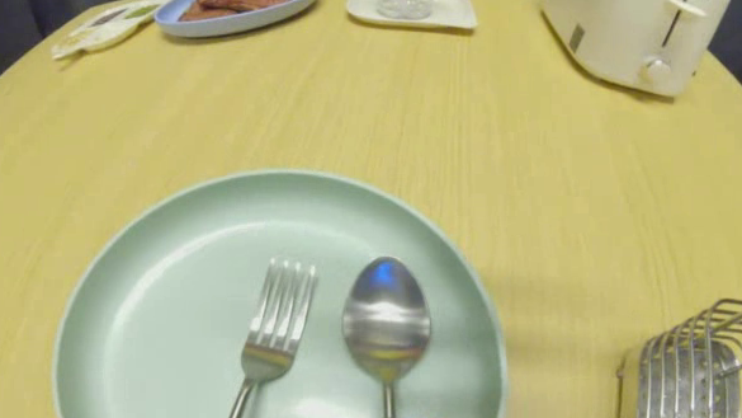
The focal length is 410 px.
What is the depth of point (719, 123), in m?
0.322
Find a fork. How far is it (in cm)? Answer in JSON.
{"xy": [264, 347], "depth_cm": 16.5}
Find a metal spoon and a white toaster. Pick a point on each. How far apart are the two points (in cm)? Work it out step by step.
Metal spoon: pixel (386, 322), depth ≈ 16.7 cm
White toaster: pixel (632, 12), depth ≈ 24.1 cm
Offset across the image ≈ 33.5 cm
Depth offset = 24.1 − 16.7 = 7.4 cm
Distance = √(offset across the image² + depth offset²) = √(33.5² + 7.4²) = 34.3 cm
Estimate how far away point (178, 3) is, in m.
0.353
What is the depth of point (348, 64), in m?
0.310
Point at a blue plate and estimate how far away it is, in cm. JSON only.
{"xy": [240, 26], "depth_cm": 32.0}
